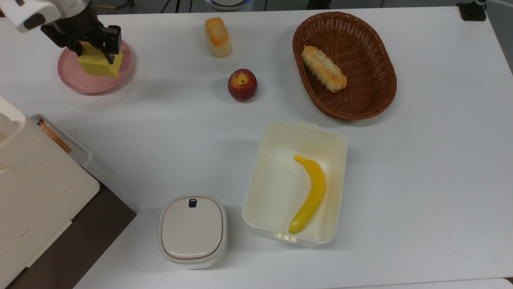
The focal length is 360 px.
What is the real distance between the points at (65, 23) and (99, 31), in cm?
6.8
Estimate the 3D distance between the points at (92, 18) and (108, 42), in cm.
9.1
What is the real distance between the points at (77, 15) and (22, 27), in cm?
8.2
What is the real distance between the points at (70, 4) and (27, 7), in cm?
5.7
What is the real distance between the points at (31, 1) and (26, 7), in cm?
1.1
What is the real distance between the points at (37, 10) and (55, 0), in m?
0.029
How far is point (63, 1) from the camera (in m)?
0.533
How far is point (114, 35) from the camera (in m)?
0.651
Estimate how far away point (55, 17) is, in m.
0.553
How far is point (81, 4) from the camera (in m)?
0.561
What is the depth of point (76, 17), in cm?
58.0
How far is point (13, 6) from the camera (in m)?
0.530
